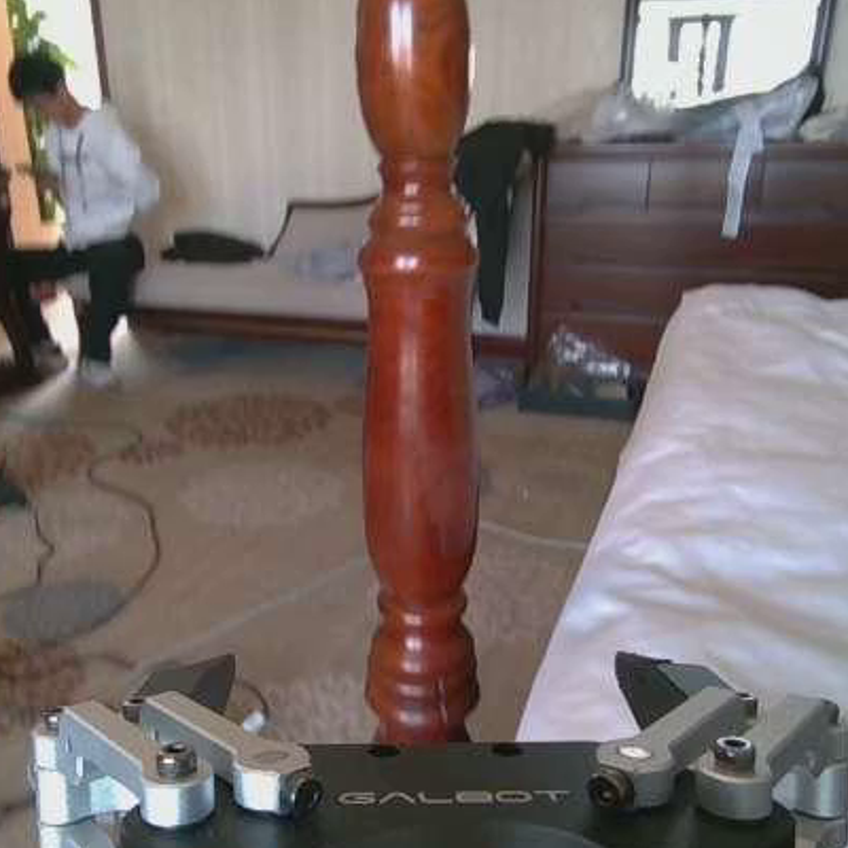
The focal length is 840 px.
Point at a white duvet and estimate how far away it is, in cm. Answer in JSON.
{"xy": [834, 490], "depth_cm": 68.4}
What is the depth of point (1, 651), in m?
1.606
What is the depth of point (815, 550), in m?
0.596
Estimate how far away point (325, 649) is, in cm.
160.7
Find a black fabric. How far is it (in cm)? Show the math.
Location: (198, 246)
Endpoints: (170, 246), (259, 246)
Apparent size = 259 - 170 = 89 px
Real size ≈ 41.1 cm
Depth = focal length · real size / apparent size = 840 · 41.1 / 89 = 387.9 cm
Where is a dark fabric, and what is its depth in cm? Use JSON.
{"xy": [490, 151], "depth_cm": 270.6}
